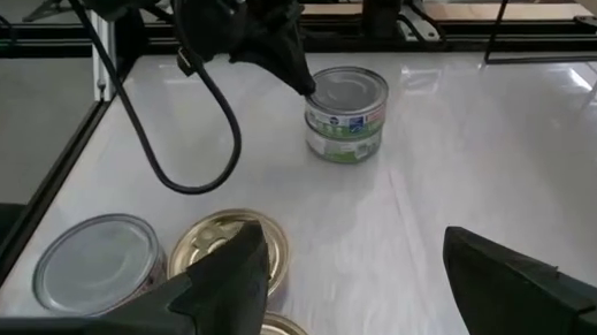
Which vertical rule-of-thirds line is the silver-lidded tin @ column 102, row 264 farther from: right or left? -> right
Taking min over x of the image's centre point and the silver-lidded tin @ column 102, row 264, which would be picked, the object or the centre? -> the object
